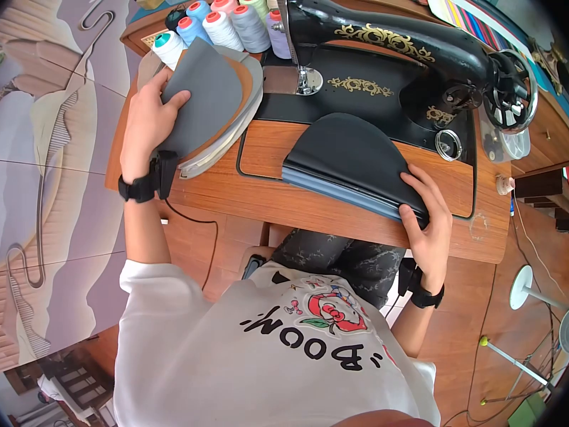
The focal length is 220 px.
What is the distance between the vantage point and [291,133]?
0.34 meters

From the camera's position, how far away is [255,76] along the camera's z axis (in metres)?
0.31

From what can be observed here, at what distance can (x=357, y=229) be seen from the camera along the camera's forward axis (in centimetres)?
31.6

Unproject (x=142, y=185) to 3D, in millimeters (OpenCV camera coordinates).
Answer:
(-171, -34, 222)

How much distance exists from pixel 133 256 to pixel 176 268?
0.07m

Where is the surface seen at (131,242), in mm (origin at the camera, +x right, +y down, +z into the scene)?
(-218, 41, 255)

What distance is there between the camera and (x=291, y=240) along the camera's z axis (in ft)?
1.77

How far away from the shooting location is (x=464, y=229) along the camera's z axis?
28.3cm

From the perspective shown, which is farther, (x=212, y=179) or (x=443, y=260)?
(x=212, y=179)

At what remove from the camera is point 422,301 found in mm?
268

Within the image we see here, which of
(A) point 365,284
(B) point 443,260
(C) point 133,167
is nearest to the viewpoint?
(C) point 133,167

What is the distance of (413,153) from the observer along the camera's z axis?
30.2cm

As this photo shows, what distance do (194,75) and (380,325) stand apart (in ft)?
1.77

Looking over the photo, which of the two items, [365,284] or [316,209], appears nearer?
[316,209]

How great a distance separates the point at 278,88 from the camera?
1.115 feet

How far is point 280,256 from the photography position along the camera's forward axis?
532 mm

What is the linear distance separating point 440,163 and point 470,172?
7.3 cm

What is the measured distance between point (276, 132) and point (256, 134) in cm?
3.3

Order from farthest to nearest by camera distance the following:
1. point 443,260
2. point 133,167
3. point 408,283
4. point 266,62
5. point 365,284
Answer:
point 365,284 > point 266,62 > point 408,283 > point 443,260 > point 133,167

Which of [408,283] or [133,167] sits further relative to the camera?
[408,283]

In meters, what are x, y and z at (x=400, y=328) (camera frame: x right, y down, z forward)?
(0.214, 0.206, 0.314)

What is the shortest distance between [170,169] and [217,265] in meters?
0.95

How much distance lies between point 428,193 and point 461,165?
0.445 ft
